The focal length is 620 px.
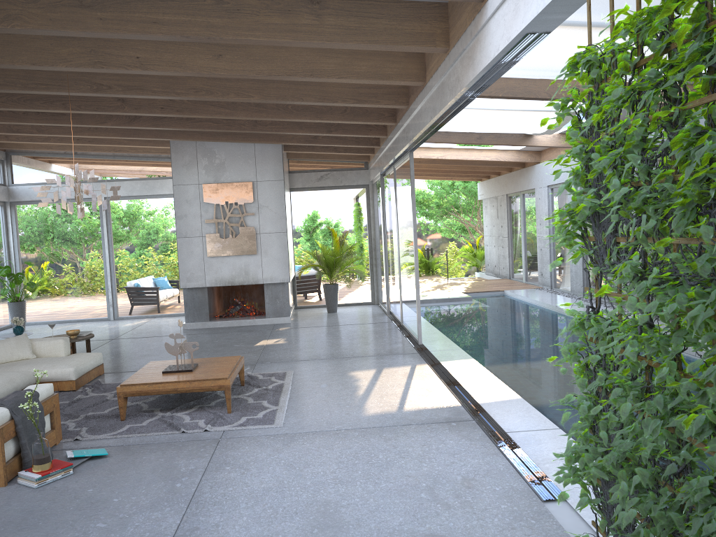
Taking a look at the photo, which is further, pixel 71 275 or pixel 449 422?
pixel 71 275

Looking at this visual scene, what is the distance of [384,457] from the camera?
14.9ft

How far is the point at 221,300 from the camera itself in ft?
43.5

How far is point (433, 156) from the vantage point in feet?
49.6

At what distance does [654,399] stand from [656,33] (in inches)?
47.4

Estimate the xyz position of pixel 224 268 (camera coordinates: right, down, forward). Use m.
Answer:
(-2.50, 0.01, 11.57)

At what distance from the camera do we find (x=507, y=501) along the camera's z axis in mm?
3715

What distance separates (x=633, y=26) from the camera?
2130 millimetres

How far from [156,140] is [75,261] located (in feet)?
12.0

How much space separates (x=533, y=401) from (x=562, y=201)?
29.6 ft

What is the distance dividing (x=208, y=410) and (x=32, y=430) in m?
1.61

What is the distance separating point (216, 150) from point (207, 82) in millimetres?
4189

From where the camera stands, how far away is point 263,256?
1161 centimetres

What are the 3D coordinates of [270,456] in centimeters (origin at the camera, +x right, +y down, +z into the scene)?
(-66, 142, 469)

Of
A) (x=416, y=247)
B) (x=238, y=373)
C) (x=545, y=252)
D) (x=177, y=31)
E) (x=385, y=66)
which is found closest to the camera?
(x=177, y=31)

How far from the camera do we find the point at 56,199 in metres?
5.97

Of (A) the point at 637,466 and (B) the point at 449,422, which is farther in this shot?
(B) the point at 449,422

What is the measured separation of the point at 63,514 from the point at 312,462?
1647 mm

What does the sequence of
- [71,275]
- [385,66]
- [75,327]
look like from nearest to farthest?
[385,66]
[75,327]
[71,275]

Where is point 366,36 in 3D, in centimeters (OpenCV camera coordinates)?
(7, -192, 511)

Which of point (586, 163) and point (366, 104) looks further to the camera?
point (366, 104)

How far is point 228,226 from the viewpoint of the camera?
11.5m

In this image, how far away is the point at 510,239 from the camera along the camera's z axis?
58.8 ft
